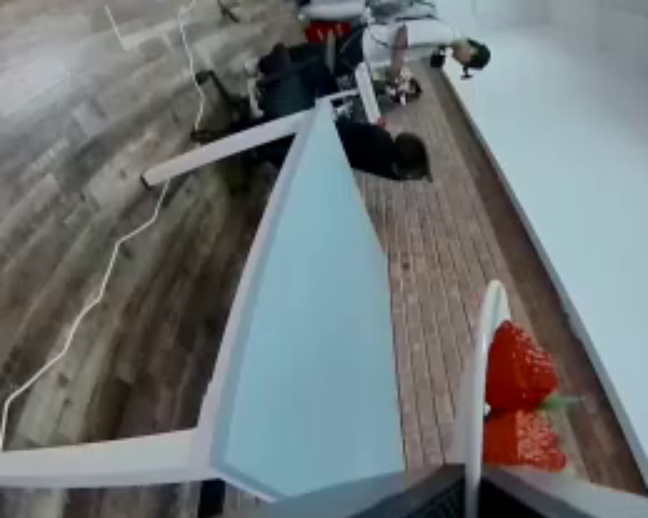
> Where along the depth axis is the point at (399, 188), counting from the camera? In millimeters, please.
around 2128 millimeters
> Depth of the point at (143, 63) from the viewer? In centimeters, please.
around 157.9 centimeters
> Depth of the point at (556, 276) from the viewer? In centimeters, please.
around 114.9 centimeters
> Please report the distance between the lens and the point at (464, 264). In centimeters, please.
around 153.2 centimeters
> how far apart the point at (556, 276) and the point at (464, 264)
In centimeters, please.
around 44.2 centimeters
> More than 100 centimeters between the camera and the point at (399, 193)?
yes
